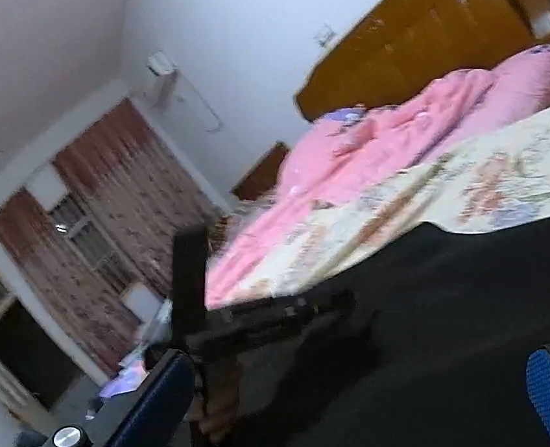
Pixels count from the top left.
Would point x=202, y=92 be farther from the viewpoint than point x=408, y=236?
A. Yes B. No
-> A
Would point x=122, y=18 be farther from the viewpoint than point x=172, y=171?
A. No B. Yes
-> A
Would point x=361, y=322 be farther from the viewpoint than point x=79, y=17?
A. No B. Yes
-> A
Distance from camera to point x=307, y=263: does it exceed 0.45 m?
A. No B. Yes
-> B
